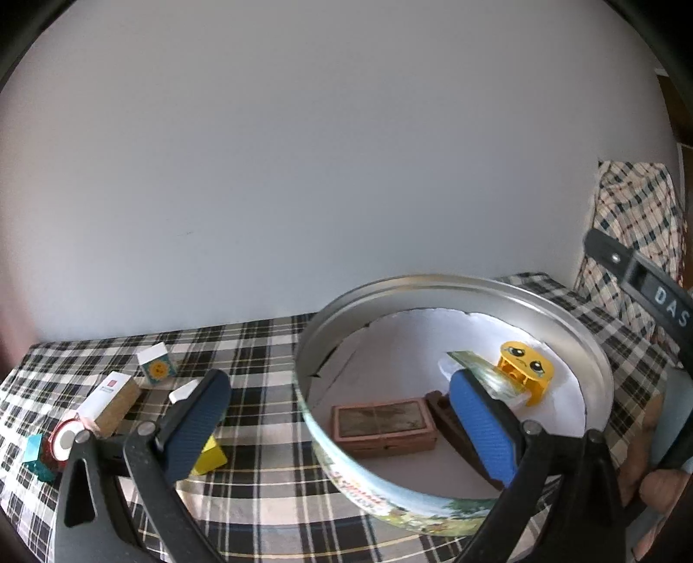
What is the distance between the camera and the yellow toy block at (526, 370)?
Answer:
17.2 centimetres
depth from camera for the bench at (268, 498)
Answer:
13.5 centimetres
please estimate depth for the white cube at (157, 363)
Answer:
23.2 centimetres
